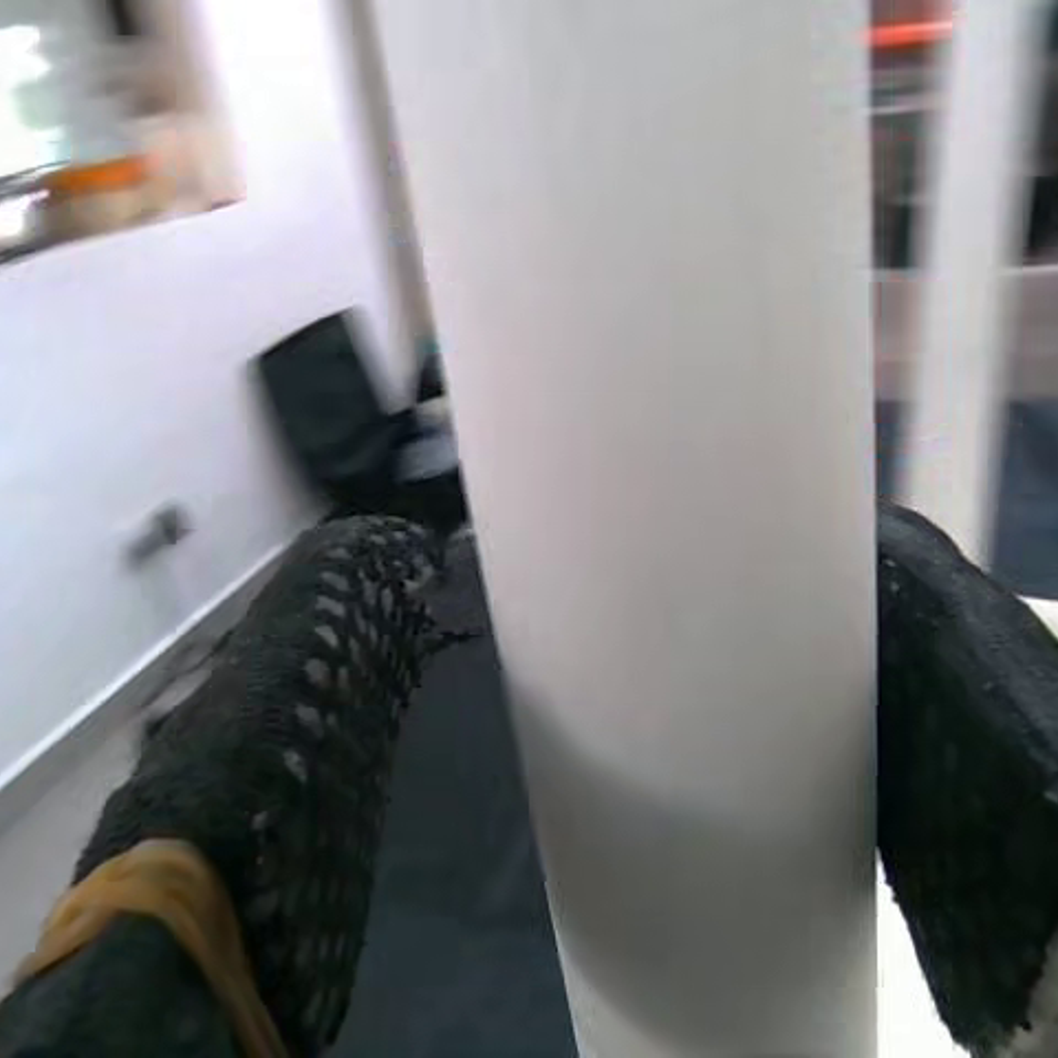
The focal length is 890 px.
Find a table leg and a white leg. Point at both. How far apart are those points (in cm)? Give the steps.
Table leg: pixel (673, 549), depth ≈ 6.1 cm
White leg: pixel (651, 510), depth ≈ 6.1 cm
Difference across the image ≈ 0.3 cm
Depth difference = 6.1 - 6.1 = 0.0 cm
Distance = √(difference across the image² + depth difference²) = √(0.3² + 0.0²) = 0.3 cm
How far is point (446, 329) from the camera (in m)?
0.07
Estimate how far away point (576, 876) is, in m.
0.08
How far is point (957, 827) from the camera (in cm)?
6.7
